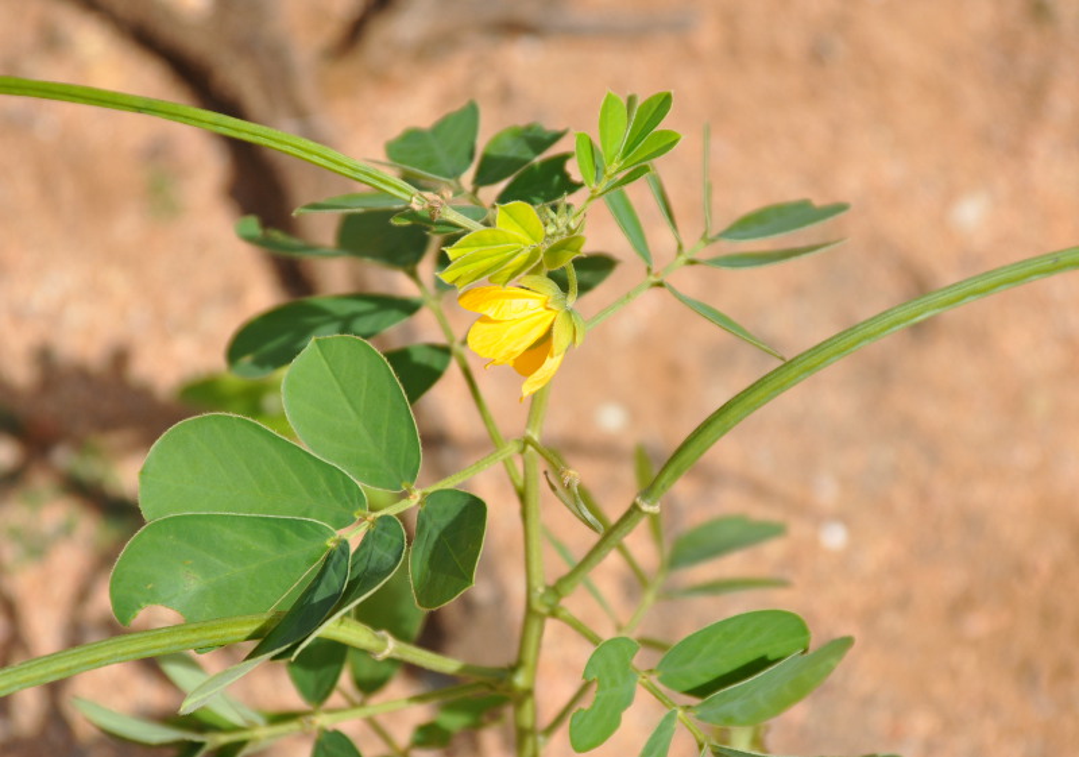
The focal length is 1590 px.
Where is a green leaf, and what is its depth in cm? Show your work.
Location: (215, 566)
Edge pixels: (109, 582), (333, 536)
Apparent size = sqrt((333 - 109)^2 + (582 - 536)^2) = 229 px
True size ≈ 4.0 cm
Distance from the camera = focal length * true size / apparent size = 1590 * 4.0 / 229 = 27.8 cm
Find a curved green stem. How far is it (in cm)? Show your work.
Location: (337, 715)
Edge pixels: (205, 742), (488, 686)
Apparent size = sqrt((488 - 205)^2 + (742 - 686)^2) = 288 px
True size ≈ 6.0 cm
Distance from the camera = focal length * true size / apparent size = 1590 * 6.0 / 288 = 33.1 cm
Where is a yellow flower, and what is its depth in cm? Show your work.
Location: (523, 328)
Edge pixels: (461, 294), (565, 350)
Apparent size = sqrt((565 - 461)^2 + (350 - 294)^2) = 118 px
True size ≈ 1.9 cm
Distance from the camera = focal length * true size / apparent size = 1590 * 1.9 / 118 = 25.6 cm
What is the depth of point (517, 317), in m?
0.258
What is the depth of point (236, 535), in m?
0.275
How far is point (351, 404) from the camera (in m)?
0.291
